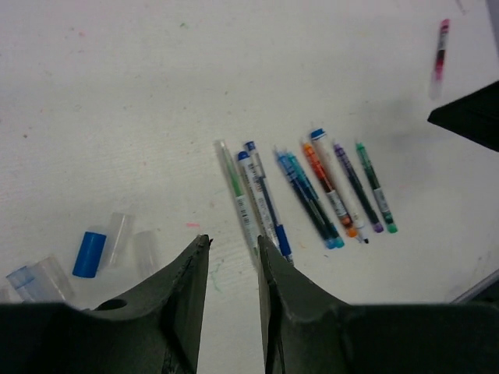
The longest visible dimension of the blue cap @ 92,245 is 3 centimetres.
The green pen @ 375,185 and the white pen @ 331,165 sit about 7 centimetres from each other.
The distance between the lens and the blue cap @ 92,245 is 21 centimetres.
